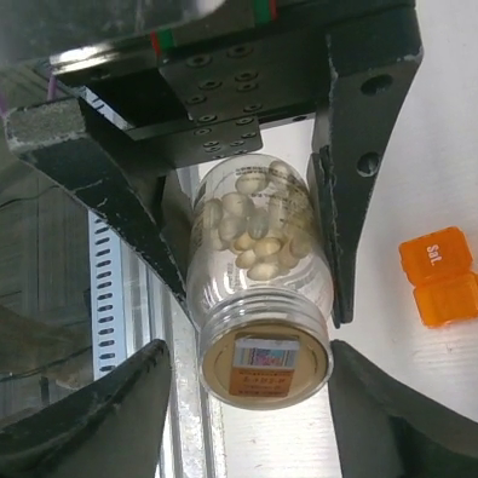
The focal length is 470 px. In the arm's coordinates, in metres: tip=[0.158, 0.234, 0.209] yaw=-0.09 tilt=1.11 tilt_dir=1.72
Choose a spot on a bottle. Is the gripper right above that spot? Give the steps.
Bottle: pixel (258, 277)
Spot straight below the gripper: (249, 349)
Offset right in the image ≈ 0.006 m
Offset up in the image ≈ 0.021 m
Image right, in the arm's axes = (cos(yaw), sin(yaw)) = (cos(-0.09), sin(-0.09)) = (0.996, -0.090)
Image up, in the arm's axes = (-sin(yaw), cos(yaw)) = (0.090, 0.996)
Move = offset right · image right + offset up · image up = 0.006 · (0.996, -0.090) + 0.021 · (0.090, 0.996) = (0.008, 0.020) m
New position = tip + move = (0.158, 0.234) + (0.008, 0.020) = (0.166, 0.254) m
Length of the move = √(0.008² + 0.020²) = 0.022 m
Lined up (within 0.02 m)? 0.022 ≥ 0.02, so no
